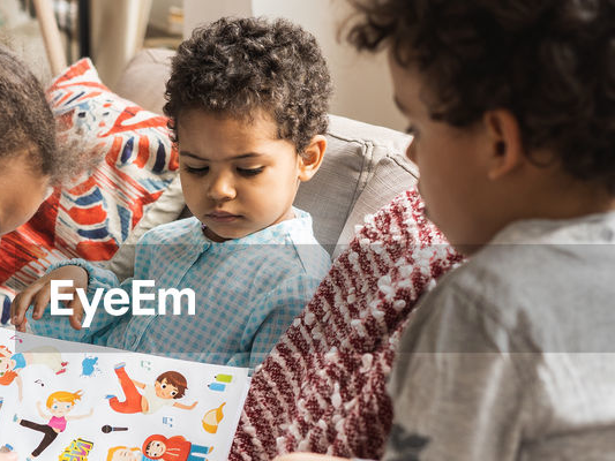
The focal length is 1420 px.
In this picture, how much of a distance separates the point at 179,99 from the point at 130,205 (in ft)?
1.44

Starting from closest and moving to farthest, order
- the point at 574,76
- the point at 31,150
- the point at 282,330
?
the point at 574,76 → the point at 31,150 → the point at 282,330

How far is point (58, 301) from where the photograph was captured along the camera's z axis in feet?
6.10

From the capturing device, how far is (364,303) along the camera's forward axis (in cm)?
142

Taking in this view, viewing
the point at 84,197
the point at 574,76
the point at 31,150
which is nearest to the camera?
the point at 574,76

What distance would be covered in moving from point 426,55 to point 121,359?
69 centimetres

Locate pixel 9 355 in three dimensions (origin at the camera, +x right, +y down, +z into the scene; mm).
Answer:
(-324, 136, 1528)

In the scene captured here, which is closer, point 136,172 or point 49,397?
point 49,397

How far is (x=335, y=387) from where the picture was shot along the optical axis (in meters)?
1.34

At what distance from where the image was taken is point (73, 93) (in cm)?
229

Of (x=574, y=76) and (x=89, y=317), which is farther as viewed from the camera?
(x=89, y=317)

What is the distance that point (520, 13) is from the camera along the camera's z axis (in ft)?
2.94

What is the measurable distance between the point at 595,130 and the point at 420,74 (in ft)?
0.39

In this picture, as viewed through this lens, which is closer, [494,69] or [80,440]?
[494,69]

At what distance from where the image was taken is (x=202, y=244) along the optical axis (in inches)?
70.5

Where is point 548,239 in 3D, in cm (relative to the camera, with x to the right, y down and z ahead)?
(16, 1, 93)

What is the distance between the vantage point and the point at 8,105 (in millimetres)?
1343

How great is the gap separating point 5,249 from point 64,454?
787 millimetres

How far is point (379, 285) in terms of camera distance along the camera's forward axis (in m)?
1.41

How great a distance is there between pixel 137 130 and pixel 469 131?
130 centimetres

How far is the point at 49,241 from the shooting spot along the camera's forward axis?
7.07ft

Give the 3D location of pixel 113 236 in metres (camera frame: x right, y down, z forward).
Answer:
(-0.29, 0.01, 2.10)

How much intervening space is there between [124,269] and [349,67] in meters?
0.96
